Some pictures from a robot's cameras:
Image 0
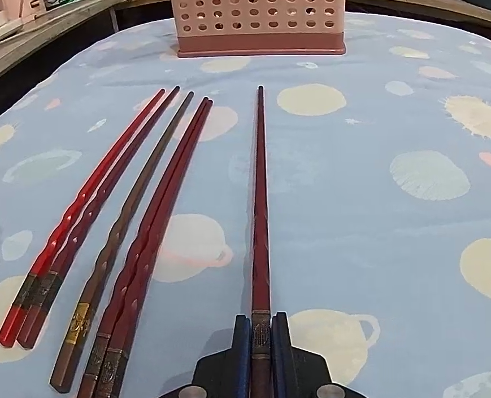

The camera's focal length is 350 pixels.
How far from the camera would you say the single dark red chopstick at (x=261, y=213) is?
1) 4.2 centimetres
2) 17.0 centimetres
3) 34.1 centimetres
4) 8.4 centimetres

2

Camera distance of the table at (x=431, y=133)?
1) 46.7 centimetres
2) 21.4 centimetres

2

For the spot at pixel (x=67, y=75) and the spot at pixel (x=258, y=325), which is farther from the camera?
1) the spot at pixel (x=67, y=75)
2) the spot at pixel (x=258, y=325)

1

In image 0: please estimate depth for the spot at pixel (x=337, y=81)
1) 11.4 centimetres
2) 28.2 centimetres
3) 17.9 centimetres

2

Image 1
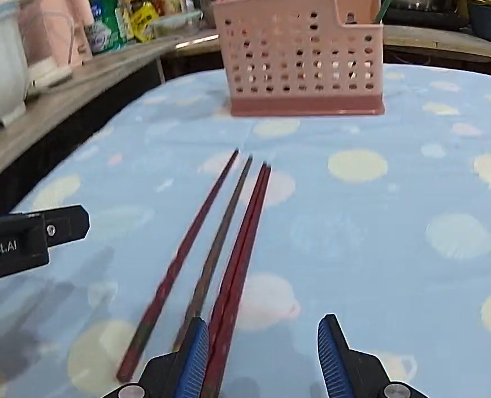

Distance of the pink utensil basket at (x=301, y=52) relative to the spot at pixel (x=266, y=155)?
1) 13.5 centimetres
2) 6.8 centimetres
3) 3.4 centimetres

1

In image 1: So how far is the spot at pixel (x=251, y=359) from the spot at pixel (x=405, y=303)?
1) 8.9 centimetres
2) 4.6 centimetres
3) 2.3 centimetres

1

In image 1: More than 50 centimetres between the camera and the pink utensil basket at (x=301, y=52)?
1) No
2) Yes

1

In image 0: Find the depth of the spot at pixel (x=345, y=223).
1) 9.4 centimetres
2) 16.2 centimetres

2

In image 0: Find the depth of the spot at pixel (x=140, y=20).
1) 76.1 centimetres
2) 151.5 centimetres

1

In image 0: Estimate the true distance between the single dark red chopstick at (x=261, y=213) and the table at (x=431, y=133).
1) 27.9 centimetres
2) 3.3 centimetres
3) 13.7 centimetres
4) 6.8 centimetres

3

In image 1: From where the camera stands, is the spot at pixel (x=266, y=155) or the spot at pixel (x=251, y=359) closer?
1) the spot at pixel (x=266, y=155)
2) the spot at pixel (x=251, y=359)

2

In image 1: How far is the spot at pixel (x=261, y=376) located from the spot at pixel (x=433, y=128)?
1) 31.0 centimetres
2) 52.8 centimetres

1

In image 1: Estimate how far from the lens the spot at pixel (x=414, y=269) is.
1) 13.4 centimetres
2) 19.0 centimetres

2

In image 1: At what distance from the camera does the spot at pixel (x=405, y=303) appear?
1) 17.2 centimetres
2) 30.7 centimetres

1

